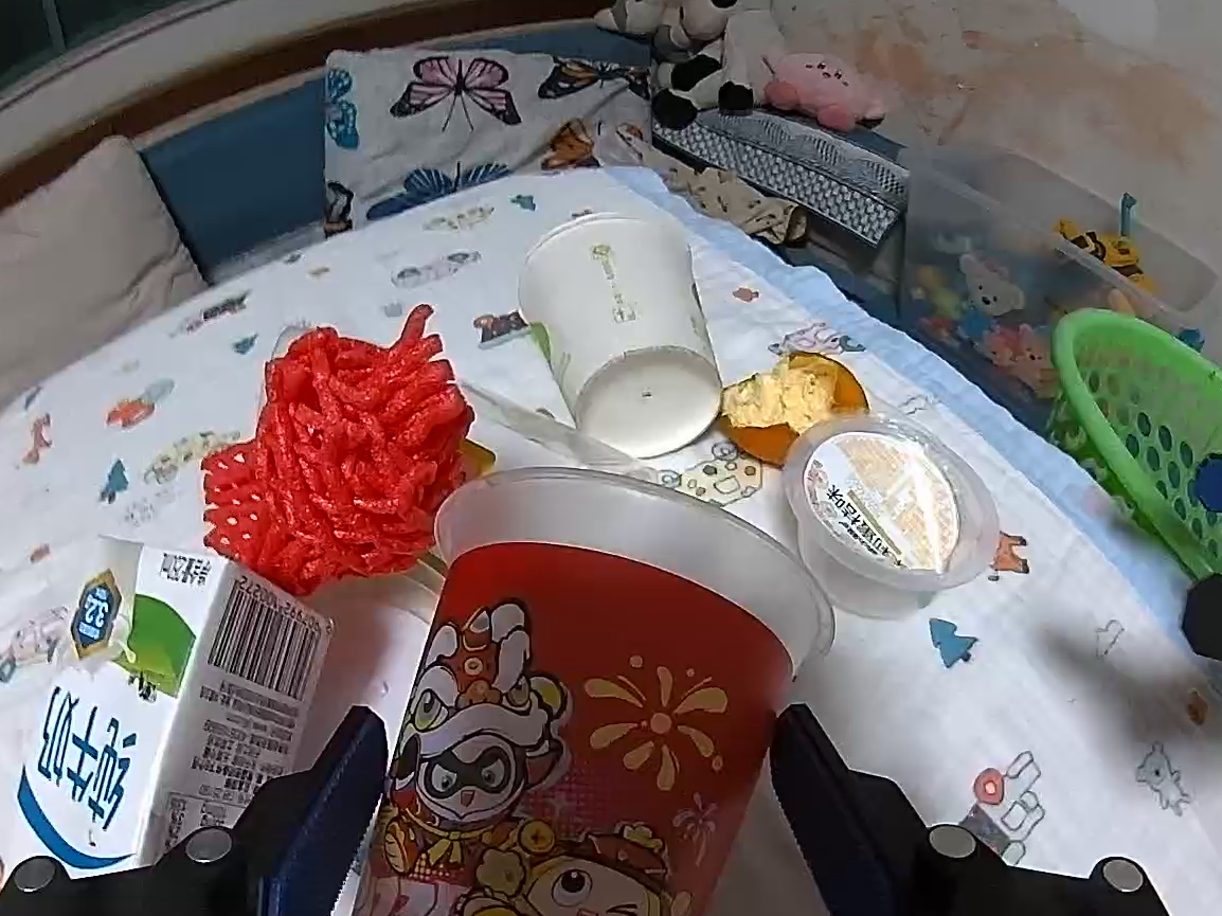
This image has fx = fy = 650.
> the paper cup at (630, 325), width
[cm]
5.9
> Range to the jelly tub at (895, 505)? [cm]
18.3
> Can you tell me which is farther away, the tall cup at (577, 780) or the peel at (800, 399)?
peel
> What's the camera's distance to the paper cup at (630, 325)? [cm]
20.4
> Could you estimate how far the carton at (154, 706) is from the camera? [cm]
10.9
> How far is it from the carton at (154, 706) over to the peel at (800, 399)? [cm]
22.0
